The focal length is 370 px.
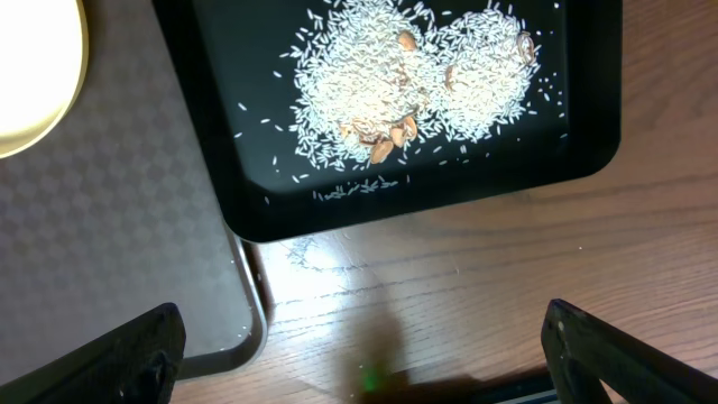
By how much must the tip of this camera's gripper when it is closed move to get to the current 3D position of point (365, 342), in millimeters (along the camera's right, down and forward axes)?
(9, 94, 233)

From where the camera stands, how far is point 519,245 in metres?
0.306

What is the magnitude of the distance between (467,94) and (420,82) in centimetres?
3.6

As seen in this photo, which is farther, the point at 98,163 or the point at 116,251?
the point at 116,251

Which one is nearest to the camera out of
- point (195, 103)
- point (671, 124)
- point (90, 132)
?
point (195, 103)

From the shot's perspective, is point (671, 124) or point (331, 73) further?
point (671, 124)

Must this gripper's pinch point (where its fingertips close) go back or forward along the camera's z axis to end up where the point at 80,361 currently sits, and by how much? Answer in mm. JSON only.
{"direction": "back", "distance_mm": 28}

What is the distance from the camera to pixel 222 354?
319 mm

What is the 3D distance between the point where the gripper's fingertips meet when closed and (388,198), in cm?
19.1

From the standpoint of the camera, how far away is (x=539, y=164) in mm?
280

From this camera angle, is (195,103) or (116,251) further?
(116,251)

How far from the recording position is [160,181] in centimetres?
27.3

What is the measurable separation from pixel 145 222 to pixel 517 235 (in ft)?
0.985

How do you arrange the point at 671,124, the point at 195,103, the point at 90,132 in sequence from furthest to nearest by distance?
1. the point at 671,124
2. the point at 90,132
3. the point at 195,103

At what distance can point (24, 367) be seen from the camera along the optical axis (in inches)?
12.43

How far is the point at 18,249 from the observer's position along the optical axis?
0.284 m

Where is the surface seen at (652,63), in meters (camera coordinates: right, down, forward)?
(0.220, -0.101, 0.267)

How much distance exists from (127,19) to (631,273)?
0.445m

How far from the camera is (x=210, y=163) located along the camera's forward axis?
0.809ft

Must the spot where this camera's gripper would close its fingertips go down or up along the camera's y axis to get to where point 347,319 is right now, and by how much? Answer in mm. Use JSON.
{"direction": "down", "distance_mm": 70}

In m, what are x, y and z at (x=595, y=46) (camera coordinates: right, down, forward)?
(0.160, -0.103, 0.241)

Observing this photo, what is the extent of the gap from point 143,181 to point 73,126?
5.9 cm

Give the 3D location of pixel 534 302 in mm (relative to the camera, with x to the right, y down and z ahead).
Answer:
(160, 92, 324)

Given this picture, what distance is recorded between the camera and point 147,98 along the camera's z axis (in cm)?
25.6

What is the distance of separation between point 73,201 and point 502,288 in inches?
13.96

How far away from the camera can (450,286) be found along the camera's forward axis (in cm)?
31.5

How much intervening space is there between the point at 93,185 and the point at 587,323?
317 mm
